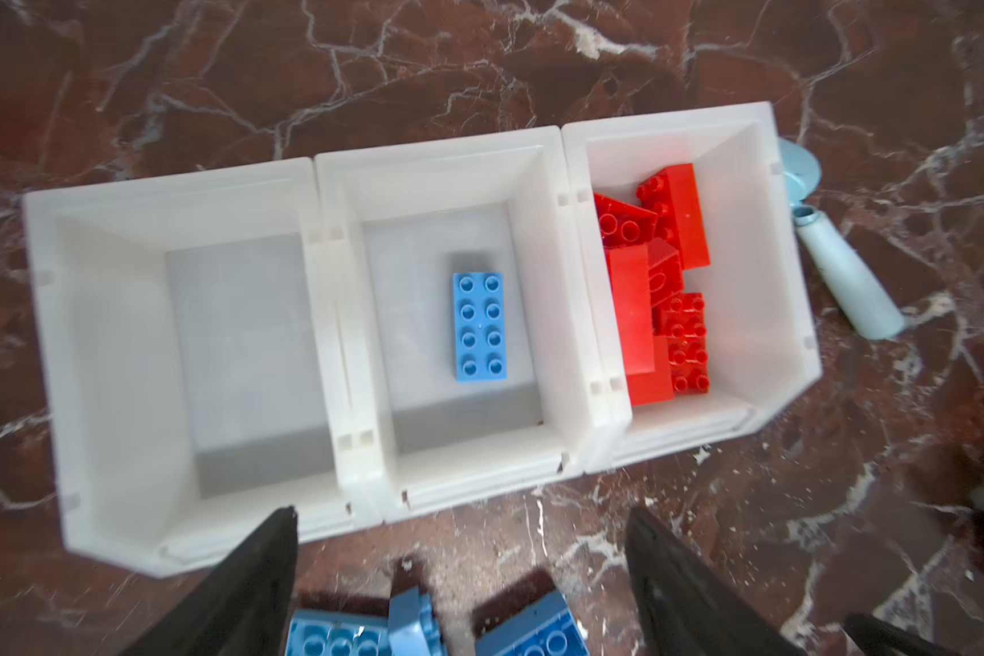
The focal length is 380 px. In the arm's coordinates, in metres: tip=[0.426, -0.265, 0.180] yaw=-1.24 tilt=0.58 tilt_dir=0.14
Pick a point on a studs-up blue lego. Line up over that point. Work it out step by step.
Studs-up blue lego: at (480, 289)
Spot straight below the gripper: (427, 423)
Gap right in the picture ≈ 0.032 m
Gap up in the picture ≈ 0.080 m
Picture right, in the arm's axes = (cos(yaw), sin(yaw)) = (cos(-1.24), sin(-1.24)) = (0.325, -0.946)
Picture up, in the arm's axes = (-sin(yaw), cos(yaw)) = (0.946, 0.325)
Move = gap right · picture right + gap up · picture up = 0.032 · (0.325, -0.946) + 0.080 · (0.946, 0.325) = (0.086, -0.004) m
Target = tip + move = (0.426, -0.265) + (0.086, -0.004) = (0.512, -0.269) m
Distance to move = √(0.086² + (-0.004)²) = 0.086 m
Lined up before moving (within 0.02 m)? 0.086 ≥ 0.02, so no
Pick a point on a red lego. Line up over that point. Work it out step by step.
Red lego: at (665, 194)
Spot straight below the gripper: (427, 423)
Gap right in the picture ≈ 0.153 m
Gap up in the picture ≈ 0.139 m
Picture right, in the arm's axes = (cos(yaw), sin(yaw)) = (cos(-1.24), sin(-1.24)) = (0.325, -0.946)
Picture up, in the arm's axes = (-sin(yaw), cos(yaw)) = (0.946, 0.325)
Move = gap right · picture right + gap up · picture up = 0.153 · (0.325, -0.946) + 0.139 · (0.946, 0.325) = (0.181, -0.100) m
Target = tip + move = (0.426, -0.265) + (0.181, -0.100) = (0.607, -0.365) m
Distance to move = √(0.181² + (-0.100)²) = 0.207 m
Lined up before moving (within 0.02 m)? 0.207 ≥ 0.02, so no
